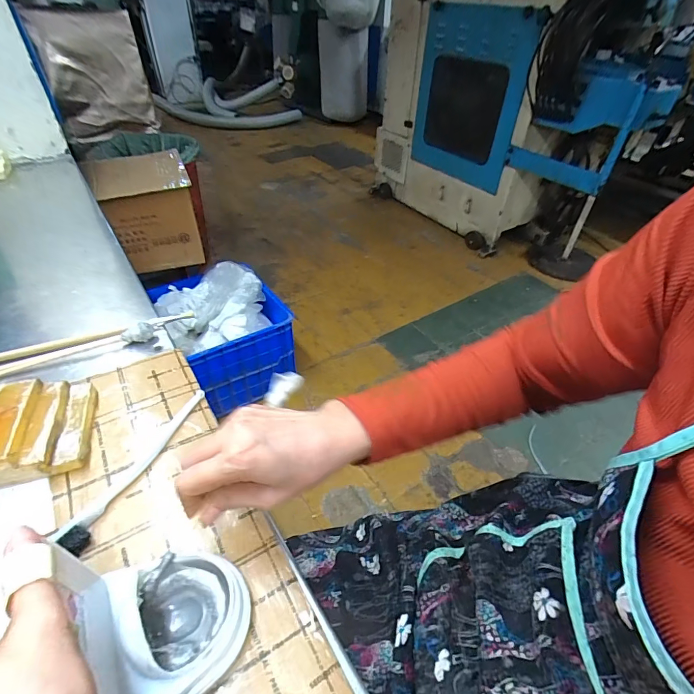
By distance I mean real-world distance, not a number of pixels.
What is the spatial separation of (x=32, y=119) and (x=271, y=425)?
1.099 metres

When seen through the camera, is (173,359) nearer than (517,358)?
No

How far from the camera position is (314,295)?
2037 millimetres

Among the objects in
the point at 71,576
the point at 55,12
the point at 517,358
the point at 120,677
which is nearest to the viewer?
the point at 120,677

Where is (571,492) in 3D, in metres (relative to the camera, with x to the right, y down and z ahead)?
(0.220, 0.142, 0.384)

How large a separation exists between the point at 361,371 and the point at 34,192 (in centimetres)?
113.2

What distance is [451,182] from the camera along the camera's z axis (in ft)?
8.125

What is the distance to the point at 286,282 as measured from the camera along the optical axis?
2126 millimetres

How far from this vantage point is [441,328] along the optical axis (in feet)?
6.036

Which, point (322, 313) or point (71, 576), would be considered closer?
point (71, 576)

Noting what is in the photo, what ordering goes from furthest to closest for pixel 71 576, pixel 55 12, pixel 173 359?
pixel 55 12, pixel 173 359, pixel 71 576

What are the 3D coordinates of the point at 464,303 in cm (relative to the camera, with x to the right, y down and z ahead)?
(60.1, -22.2, 202.2)

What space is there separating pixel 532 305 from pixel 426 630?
6.707 ft

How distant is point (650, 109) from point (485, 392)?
196.3 centimetres

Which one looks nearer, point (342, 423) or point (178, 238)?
point (342, 423)

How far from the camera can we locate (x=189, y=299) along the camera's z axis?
4.304 feet

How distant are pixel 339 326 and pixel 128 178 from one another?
38.46 inches

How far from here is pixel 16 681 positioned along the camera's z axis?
14.8 centimetres

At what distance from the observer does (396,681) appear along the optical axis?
11.69 inches

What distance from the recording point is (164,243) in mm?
1293

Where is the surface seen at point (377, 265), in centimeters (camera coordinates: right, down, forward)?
(17.8, -47.8, 229.9)

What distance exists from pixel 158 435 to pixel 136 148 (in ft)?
6.734

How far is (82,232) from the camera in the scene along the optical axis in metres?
0.712
